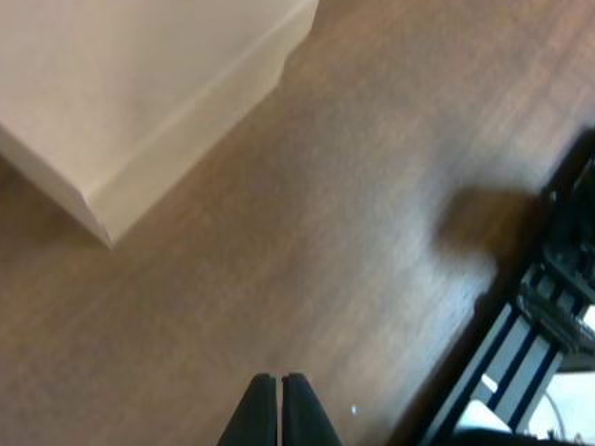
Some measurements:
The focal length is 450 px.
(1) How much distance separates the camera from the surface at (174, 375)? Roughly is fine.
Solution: approx. 29 centimetres
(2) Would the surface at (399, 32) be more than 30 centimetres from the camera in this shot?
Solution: yes
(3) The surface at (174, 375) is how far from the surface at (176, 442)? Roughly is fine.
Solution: approx. 4 centimetres
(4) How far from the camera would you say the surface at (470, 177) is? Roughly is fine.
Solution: approx. 41 centimetres
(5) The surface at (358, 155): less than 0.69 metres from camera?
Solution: yes
